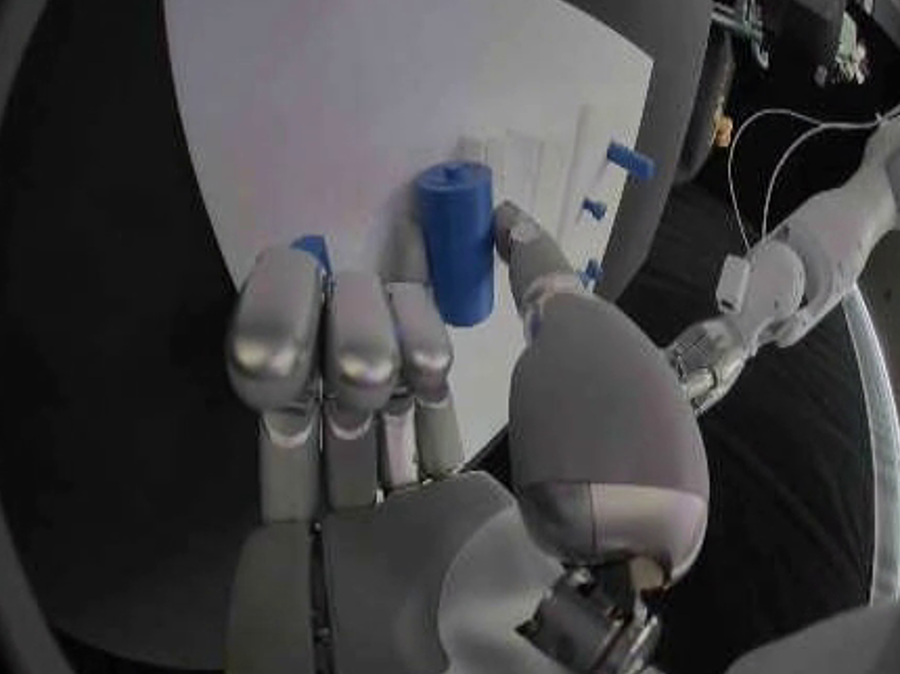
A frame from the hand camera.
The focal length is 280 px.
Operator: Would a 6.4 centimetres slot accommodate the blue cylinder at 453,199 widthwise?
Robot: yes
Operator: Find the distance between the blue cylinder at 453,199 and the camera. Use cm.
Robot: about 10.1 centimetres
